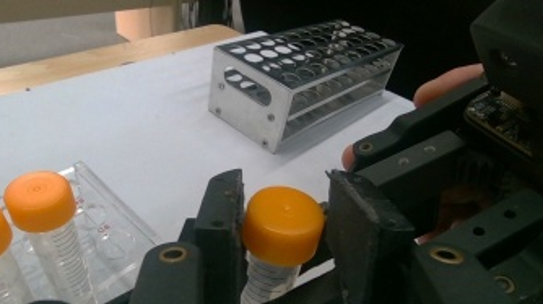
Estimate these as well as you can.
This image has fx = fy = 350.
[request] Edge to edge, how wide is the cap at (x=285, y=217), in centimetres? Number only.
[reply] 1.9
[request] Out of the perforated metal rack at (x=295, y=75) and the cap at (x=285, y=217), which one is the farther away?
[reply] perforated metal rack
